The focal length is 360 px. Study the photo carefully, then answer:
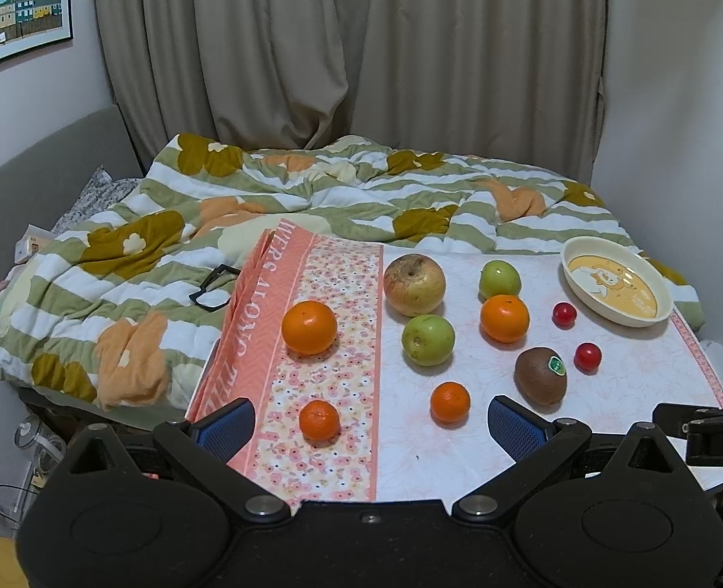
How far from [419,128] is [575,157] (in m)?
0.728

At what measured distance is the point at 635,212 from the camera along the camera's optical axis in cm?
104.9

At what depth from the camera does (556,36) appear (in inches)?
42.00

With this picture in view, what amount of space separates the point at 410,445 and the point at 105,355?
0.689 meters

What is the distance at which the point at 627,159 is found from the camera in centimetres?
104.6

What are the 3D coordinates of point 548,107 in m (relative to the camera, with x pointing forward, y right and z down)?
(1.311, 0.816, -0.844)

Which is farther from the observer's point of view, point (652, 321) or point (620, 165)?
point (620, 165)

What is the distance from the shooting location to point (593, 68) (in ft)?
3.491

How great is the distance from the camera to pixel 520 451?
107 millimetres

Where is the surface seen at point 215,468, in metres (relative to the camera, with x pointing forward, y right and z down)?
(0.071, -0.034, 0.039)

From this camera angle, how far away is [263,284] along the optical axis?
473 mm

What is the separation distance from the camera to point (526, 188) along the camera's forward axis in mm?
1085

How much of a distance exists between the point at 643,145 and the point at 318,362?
134.4 centimetres

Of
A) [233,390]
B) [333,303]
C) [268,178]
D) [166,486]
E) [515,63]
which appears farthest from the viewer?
[515,63]

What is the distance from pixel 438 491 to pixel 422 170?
1144mm

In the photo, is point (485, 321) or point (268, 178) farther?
point (268, 178)

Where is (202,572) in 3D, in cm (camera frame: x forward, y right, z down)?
(3.9, -2.4, 4.1)

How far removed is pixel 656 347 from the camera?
1.207ft

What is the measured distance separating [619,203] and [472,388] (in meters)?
1.290

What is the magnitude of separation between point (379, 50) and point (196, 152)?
792mm

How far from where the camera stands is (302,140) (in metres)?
1.445

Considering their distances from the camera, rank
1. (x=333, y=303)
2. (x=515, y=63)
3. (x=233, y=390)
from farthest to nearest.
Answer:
(x=515, y=63)
(x=333, y=303)
(x=233, y=390)

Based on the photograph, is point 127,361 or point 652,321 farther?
point 127,361
